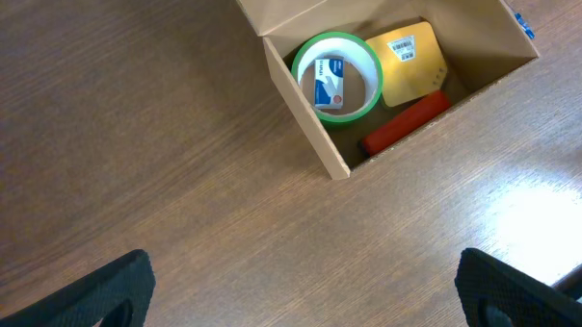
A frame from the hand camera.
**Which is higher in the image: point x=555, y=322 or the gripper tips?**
the gripper tips

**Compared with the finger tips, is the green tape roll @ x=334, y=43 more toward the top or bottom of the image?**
top

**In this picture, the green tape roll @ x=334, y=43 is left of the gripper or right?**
right

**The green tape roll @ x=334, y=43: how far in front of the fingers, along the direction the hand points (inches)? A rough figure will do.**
approx. 10 in

